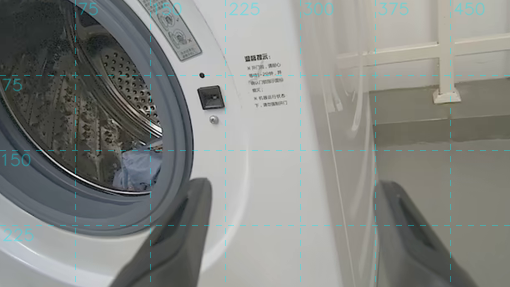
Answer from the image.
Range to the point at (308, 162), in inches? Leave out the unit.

14.2

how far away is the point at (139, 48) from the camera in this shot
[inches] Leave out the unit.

14.6

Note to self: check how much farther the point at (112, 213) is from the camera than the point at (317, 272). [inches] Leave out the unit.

4.6

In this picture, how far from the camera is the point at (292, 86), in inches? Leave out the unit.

13.0

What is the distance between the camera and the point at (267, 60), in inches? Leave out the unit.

12.9

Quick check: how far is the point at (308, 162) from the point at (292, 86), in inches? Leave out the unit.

2.9

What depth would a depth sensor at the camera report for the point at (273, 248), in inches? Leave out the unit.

16.6

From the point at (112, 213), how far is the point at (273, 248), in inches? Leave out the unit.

9.0

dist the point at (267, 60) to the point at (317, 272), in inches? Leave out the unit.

8.8

